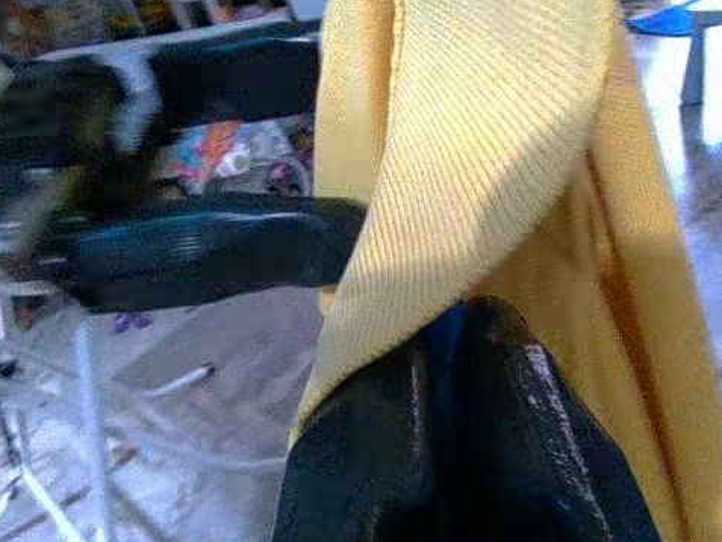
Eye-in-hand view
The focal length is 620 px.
farther target (the spot at pixel (53, 224), the spot at pixel (556, 386)):
the spot at pixel (53, 224)
line length the spot at pixel (189, 530) to the spot at pixel (420, 61):
43 in
the spot at pixel (598, 79)–the spot at pixel (406, 71) distance:
1 in
the spot at pixel (429, 289) depth (from camera):
3 in
the spot at pixel (53, 224) ↔ the spot at pixel (556, 386) distance:
4 in
less depth (the spot at pixel (406, 71) vs the spot at pixel (598, 79)):
the spot at pixel (598, 79)
the spot at pixel (420, 61) z distance from camera:
3 in
the spot at pixel (189, 530) distance from viewpoint:
40 in
